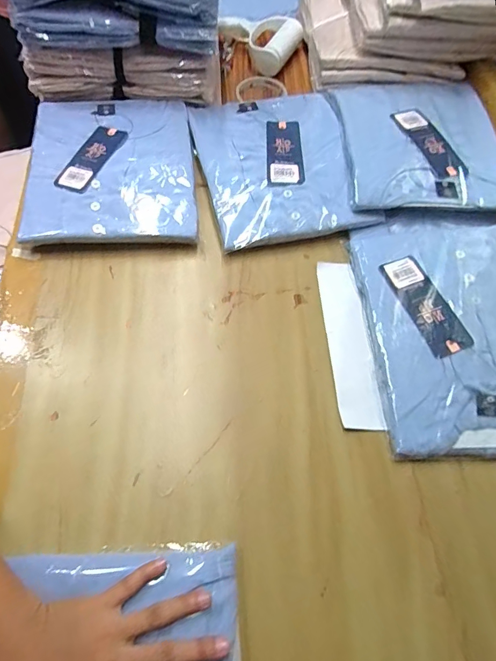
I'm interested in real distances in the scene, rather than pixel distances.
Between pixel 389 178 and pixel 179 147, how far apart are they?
268mm

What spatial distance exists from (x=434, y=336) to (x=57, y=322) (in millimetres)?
406

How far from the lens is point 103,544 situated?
0.31 m

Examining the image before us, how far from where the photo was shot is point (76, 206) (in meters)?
0.44

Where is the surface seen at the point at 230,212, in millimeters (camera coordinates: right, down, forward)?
(-26, -141, 476)

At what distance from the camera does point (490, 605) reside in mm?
349

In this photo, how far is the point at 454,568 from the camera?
35.6cm

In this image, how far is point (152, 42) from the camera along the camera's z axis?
0.50 metres

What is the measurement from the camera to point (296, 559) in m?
0.34

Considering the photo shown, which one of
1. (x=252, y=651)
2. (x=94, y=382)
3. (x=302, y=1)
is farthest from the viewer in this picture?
(x=302, y=1)

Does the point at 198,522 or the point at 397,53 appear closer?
the point at 198,522

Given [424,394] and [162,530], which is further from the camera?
[424,394]

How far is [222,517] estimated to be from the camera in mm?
341

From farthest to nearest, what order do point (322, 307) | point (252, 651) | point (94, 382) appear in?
point (322, 307) > point (94, 382) > point (252, 651)

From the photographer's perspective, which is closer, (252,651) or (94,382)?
(252,651)

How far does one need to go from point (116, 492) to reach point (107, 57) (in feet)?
1.80

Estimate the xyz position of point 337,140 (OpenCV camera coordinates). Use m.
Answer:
(0.113, -0.249, 0.540)

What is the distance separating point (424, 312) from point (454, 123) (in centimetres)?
30.0

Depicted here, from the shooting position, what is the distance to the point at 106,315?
418 mm

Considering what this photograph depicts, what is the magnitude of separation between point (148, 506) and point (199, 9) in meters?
0.56

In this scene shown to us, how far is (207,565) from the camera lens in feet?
0.98

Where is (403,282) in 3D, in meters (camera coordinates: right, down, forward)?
(0.169, -0.052, 0.461)

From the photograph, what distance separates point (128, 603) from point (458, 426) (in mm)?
336
